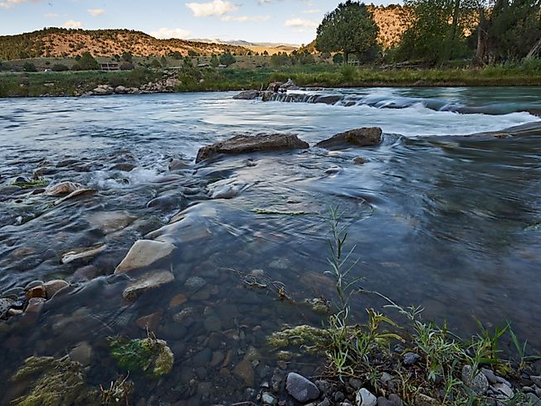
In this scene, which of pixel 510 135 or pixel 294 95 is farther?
pixel 294 95

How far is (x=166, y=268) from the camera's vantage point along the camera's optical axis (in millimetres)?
2547

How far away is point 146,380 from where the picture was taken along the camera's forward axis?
1.59m

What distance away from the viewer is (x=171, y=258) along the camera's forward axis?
268 centimetres

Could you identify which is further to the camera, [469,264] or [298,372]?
[469,264]

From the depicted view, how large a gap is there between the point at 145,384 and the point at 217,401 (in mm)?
362

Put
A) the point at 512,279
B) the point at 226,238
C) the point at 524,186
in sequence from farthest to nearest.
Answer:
the point at 524,186 → the point at 226,238 → the point at 512,279

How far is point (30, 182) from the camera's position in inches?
186

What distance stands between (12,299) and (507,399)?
2724mm

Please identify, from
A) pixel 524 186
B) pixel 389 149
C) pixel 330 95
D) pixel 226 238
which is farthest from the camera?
pixel 330 95

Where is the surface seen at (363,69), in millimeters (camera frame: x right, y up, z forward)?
(8340, 12106, 31928)

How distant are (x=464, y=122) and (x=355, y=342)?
35.4 feet

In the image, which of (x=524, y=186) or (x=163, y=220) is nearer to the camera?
(x=163, y=220)

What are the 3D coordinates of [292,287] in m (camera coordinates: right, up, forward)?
(0.15, -0.58, 2.38)

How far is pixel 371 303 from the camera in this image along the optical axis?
7.25ft

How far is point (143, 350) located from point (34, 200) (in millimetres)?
3225

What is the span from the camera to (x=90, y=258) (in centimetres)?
268

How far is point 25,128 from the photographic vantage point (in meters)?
10.1

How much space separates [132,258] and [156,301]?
22.3 inches

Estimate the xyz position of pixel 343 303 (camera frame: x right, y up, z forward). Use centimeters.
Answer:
(44, -61, 213)

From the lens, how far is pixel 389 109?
48.3ft

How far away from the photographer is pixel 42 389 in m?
1.52

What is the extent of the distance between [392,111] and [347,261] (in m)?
12.6
